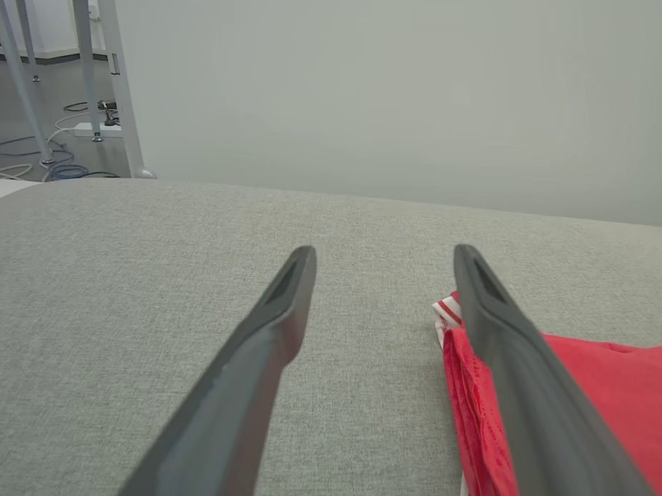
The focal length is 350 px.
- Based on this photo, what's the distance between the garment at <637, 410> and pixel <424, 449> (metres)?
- approx. 0.134 metres
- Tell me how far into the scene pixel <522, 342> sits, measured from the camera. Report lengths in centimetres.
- approx. 7.0 centimetres
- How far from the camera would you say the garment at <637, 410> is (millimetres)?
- approx. 193 millimetres
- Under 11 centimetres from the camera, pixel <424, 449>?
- no
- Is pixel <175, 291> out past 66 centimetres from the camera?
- no
